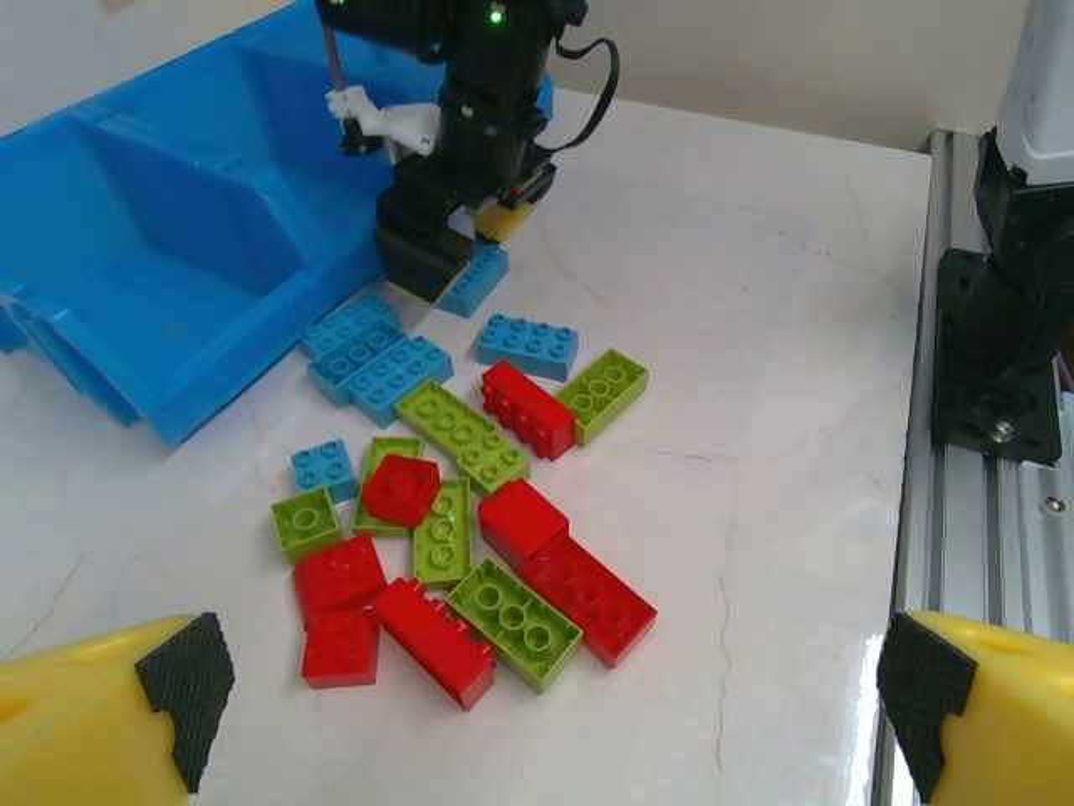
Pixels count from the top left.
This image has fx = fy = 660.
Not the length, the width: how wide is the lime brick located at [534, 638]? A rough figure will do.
3 cm.
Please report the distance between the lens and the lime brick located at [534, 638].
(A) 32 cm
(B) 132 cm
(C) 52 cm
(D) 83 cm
(A)
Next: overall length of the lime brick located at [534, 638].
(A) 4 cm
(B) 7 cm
(B)
